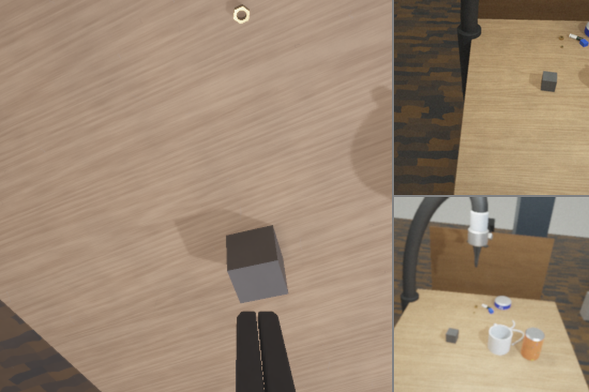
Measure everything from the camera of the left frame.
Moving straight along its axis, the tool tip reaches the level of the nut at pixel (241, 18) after 23.9 cm.
